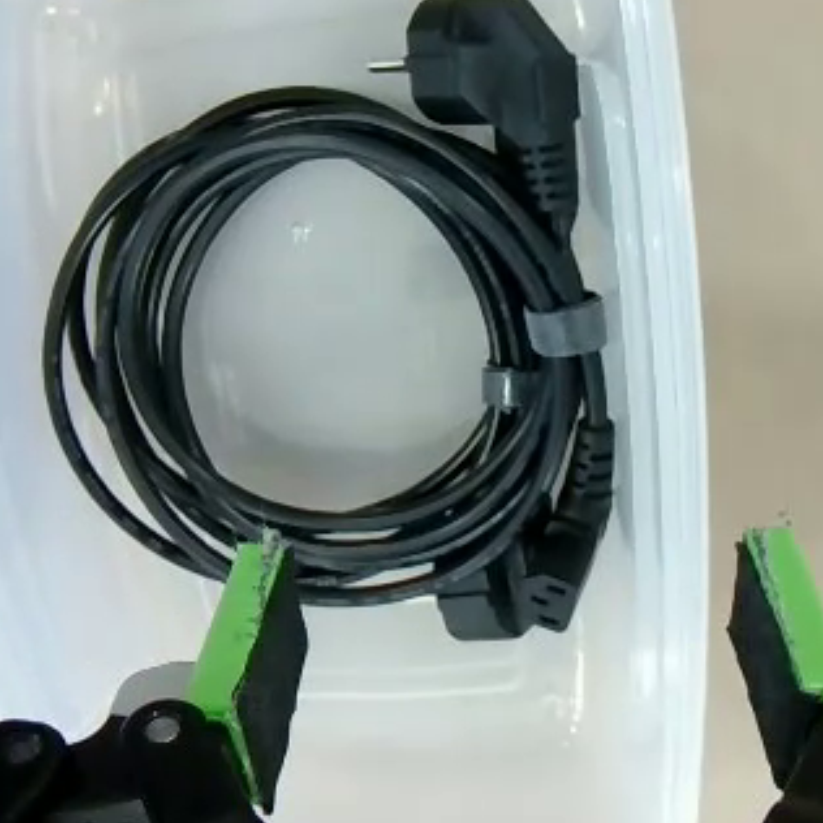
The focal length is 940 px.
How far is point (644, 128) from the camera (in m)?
0.19
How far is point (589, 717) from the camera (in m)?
0.35
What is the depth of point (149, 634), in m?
0.33
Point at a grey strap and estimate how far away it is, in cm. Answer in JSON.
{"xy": [561, 324], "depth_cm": 24.8}
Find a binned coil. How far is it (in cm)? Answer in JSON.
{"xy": [108, 319], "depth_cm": 27.6}
